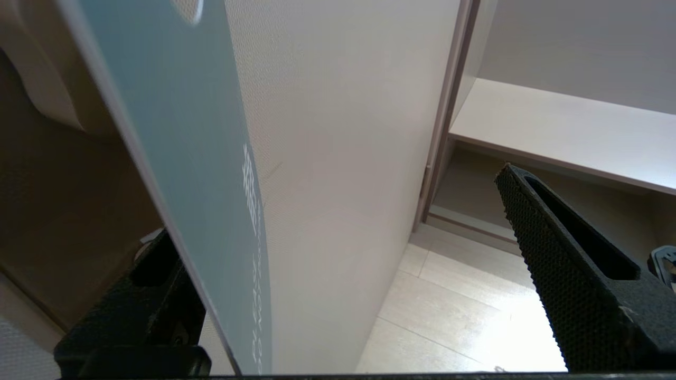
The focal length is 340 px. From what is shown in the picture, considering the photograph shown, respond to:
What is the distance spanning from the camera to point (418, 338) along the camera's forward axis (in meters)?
0.955

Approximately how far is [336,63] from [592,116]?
1.167 metres

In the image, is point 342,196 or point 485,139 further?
point 485,139

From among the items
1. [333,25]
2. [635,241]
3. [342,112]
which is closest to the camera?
[333,25]

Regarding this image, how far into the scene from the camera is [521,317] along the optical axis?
100.6cm

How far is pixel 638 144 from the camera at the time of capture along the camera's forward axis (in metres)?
1.002

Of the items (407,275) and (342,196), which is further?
(407,275)

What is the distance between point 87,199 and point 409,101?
0.552m

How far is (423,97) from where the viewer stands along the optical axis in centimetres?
70.2

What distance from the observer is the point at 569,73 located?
1.180 metres

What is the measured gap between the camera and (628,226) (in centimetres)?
118.3

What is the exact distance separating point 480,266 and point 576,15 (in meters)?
0.863

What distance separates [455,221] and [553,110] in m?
0.496

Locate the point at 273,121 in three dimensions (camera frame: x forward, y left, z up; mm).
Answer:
(244, 46, 52)

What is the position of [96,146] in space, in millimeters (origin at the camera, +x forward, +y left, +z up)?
(119, 84, 17)

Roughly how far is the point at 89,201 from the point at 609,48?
56.87 inches

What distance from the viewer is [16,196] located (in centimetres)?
10.3

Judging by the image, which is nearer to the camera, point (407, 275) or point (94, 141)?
point (94, 141)

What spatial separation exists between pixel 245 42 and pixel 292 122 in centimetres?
8.1

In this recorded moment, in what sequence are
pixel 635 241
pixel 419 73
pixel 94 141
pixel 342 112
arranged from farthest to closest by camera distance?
pixel 635 241
pixel 419 73
pixel 342 112
pixel 94 141

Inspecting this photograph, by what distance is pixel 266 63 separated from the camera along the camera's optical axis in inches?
8.63

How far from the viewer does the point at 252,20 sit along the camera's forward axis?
0.645 ft

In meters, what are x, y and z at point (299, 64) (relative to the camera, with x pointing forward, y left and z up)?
(0.255, 0.029, 0.097)
